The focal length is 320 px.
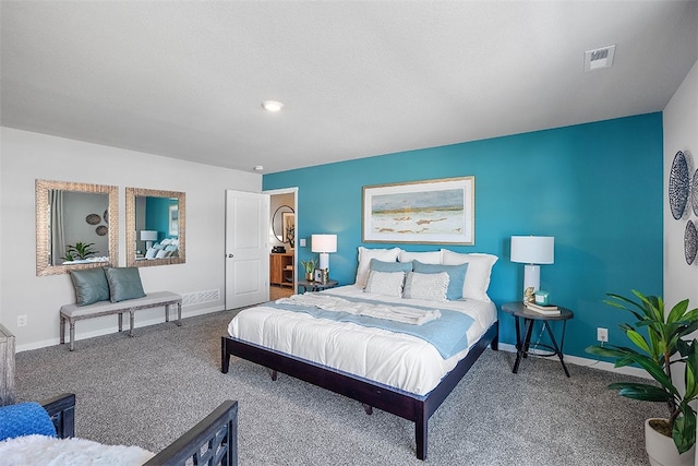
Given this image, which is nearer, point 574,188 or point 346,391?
point 346,391

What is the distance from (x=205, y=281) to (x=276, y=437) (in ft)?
12.1

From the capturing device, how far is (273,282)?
796 cm

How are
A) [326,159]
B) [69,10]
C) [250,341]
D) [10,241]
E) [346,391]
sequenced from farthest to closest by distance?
[326,159], [10,241], [250,341], [346,391], [69,10]

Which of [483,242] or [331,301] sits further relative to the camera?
[483,242]

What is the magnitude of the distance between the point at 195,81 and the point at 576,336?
4.14m

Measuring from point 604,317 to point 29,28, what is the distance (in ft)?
15.9

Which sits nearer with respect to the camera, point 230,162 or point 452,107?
point 452,107

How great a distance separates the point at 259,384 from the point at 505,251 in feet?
9.57

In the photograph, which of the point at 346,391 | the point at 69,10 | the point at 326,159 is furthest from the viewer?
the point at 326,159

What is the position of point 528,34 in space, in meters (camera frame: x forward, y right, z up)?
(1.77, 1.00, 1.10)

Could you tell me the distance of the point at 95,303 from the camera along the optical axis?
3824 mm

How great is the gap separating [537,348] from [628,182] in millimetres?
1860

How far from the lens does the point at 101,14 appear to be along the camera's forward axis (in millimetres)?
1641

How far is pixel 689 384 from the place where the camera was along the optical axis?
5.00ft

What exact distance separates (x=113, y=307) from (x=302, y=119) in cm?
316

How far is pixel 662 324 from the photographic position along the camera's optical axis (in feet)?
5.64

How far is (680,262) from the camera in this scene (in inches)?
93.9

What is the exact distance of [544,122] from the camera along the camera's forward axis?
3.17 metres

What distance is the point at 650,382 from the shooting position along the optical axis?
2.82 m

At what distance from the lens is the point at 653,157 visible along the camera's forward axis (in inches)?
114

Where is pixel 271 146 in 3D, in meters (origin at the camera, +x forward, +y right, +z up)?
(4.11, -1.01, 1.11)

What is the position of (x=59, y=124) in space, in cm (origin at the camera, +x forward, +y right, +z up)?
(328, -298, 111)
